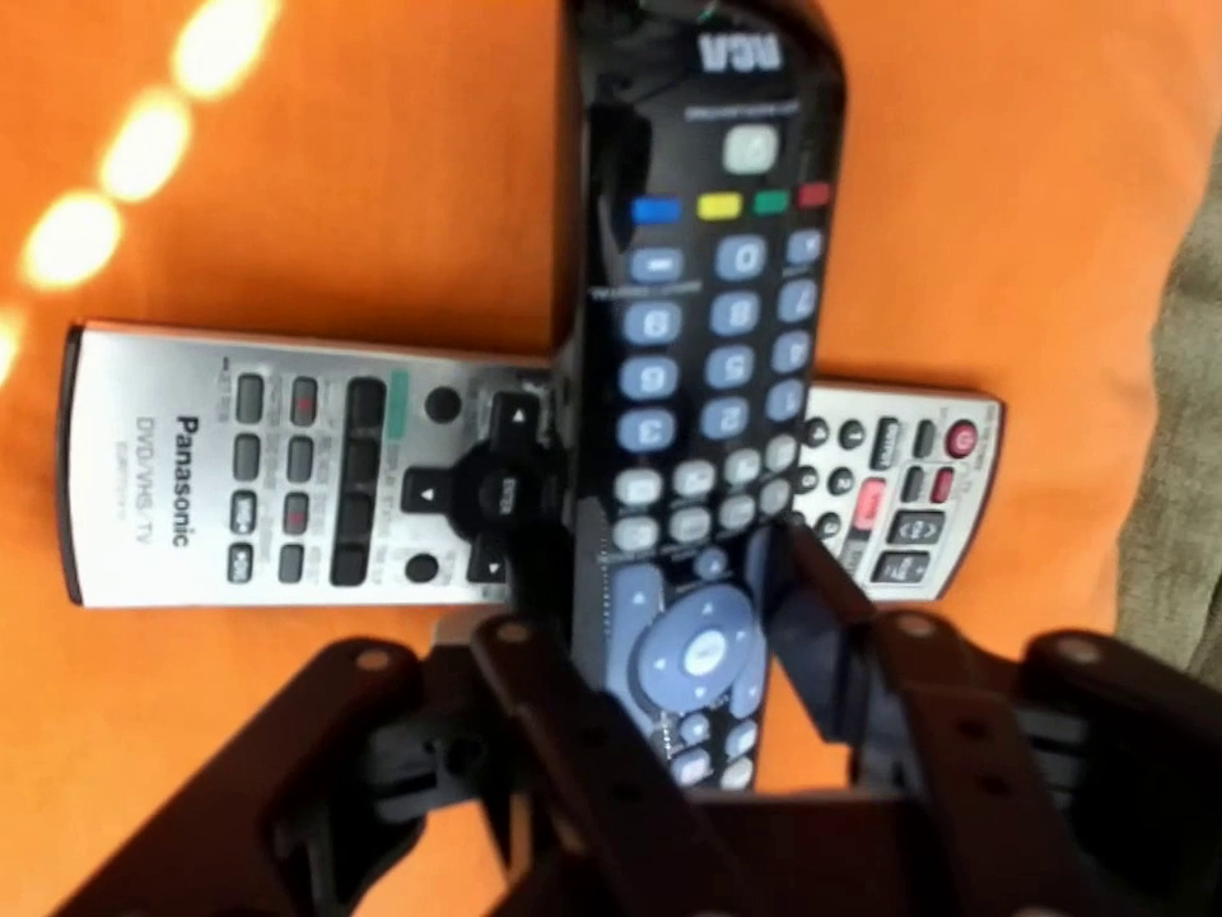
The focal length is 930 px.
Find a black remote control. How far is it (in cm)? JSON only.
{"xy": [712, 78], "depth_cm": 12.3}
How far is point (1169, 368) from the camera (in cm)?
43.6
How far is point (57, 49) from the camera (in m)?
0.155
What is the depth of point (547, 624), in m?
0.131
